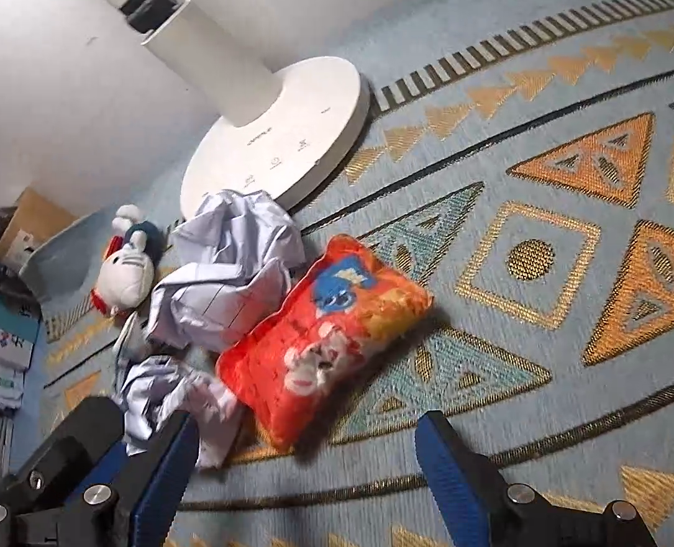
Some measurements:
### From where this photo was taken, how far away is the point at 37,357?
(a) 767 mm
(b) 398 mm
b

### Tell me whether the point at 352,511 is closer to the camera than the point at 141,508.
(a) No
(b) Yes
a

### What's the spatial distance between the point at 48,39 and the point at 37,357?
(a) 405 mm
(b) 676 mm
a

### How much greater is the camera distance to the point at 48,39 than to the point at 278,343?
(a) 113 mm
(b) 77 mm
b

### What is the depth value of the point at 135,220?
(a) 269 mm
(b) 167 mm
a

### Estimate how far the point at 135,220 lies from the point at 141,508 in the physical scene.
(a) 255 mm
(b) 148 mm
a

